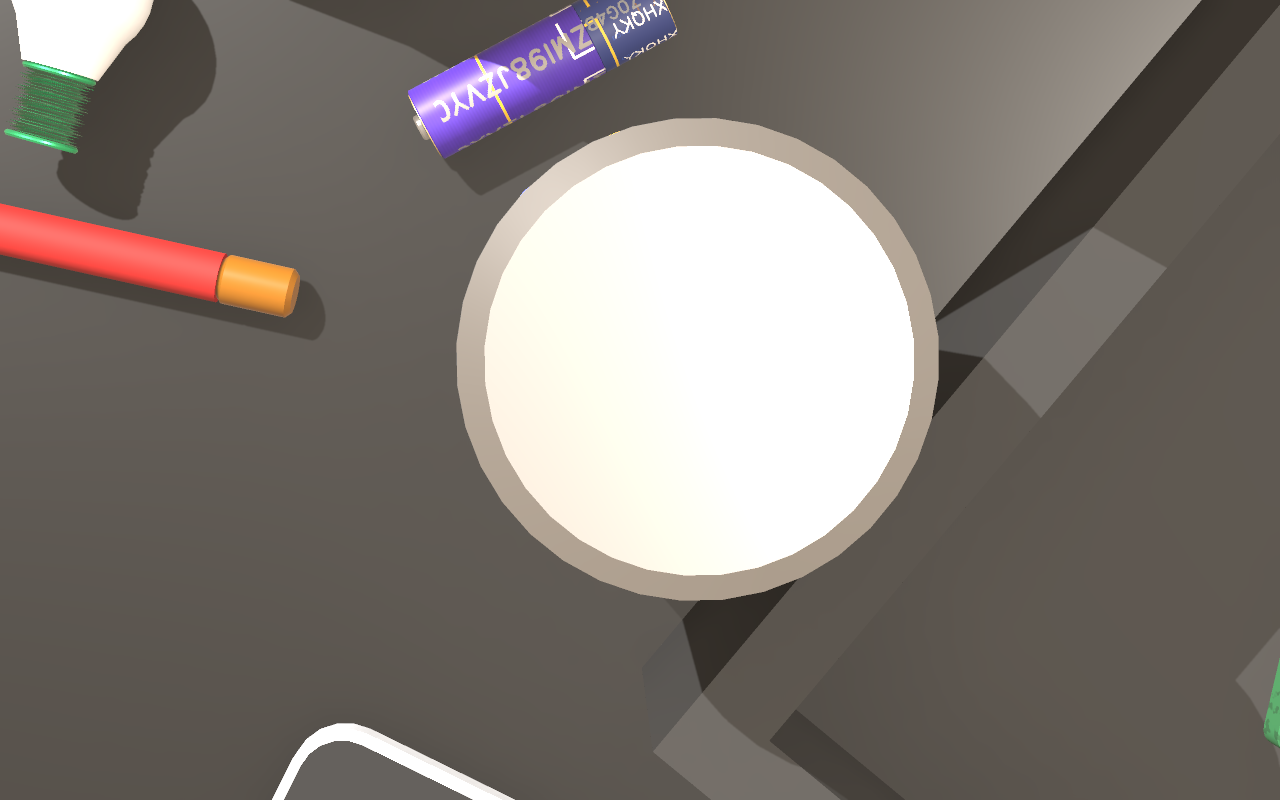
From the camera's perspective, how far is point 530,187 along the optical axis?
28.8cm

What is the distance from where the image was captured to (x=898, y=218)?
408 mm

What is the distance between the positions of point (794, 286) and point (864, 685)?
0.471ft

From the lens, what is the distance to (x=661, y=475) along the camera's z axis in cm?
28.7

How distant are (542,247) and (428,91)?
11.6cm

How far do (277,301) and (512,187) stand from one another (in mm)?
49

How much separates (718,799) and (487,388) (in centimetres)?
8.9

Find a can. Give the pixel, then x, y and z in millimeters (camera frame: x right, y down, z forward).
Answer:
(697, 359), at (8, -5, 286)

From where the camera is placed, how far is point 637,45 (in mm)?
394

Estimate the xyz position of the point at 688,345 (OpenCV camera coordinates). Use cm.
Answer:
(0.7, -0.7, 28.6)

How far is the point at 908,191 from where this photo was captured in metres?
0.408

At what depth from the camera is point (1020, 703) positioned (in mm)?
410

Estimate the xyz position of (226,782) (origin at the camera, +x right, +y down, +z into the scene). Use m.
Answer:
(-0.080, 0.074, 0.411)

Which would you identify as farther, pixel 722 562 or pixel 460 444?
pixel 460 444

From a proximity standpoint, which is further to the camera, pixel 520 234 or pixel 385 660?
pixel 385 660

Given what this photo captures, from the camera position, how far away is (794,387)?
28.7 centimetres

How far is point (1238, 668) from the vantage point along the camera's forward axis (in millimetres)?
411
